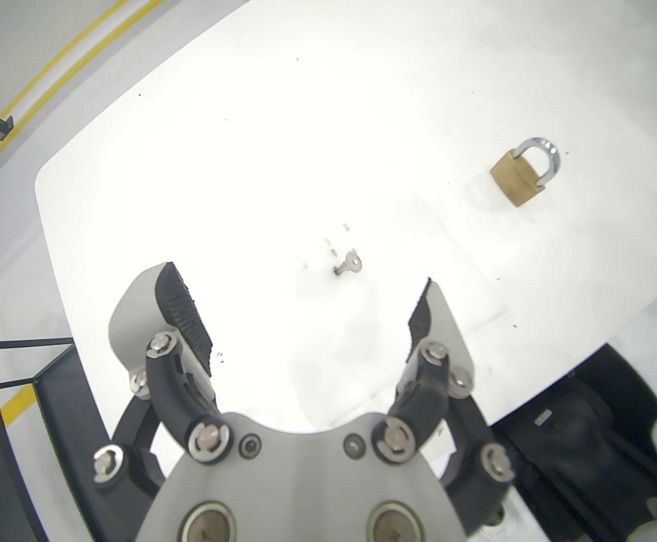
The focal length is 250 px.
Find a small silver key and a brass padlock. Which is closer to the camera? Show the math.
Small silver key: at (351, 264), depth ≈ 24.3 cm
Brass padlock: at (521, 174), depth ≈ 20.2 cm
Depths: 20.2 < 24.3
Answer: brass padlock
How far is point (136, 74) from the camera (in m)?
1.182
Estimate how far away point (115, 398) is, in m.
0.273
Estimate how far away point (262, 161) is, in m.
0.282
